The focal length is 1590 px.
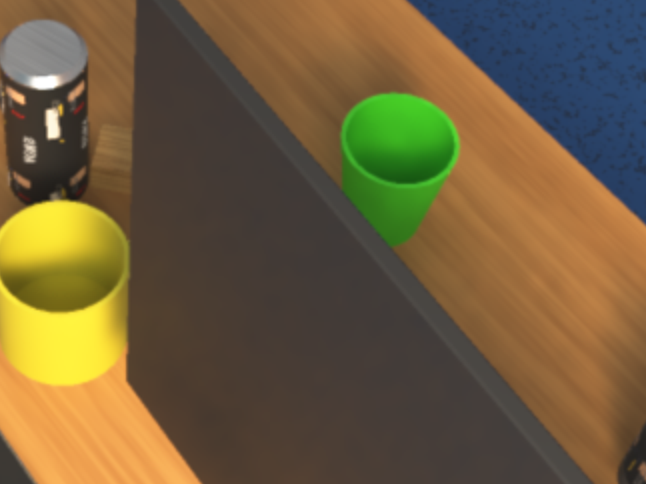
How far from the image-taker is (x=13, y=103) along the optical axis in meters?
0.95

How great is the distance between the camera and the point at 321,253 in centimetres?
58.8

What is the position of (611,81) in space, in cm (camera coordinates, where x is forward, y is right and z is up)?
(199.3, 35.3, 19.7)

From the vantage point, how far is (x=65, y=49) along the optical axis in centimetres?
94.6

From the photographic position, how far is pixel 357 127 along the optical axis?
1.02 m

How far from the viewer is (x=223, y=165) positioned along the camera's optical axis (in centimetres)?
62.6

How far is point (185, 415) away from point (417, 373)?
272 mm

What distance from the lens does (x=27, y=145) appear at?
980 mm

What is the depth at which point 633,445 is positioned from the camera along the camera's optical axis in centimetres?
95.7

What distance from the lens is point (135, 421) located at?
963mm

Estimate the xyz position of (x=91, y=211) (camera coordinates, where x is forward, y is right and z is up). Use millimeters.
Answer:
(948, -138, 19)

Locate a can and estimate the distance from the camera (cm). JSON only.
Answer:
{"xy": [45, 111], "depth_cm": 95.1}

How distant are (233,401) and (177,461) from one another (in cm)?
22.0

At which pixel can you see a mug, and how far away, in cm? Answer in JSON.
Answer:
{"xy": [61, 279], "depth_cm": 100.8}
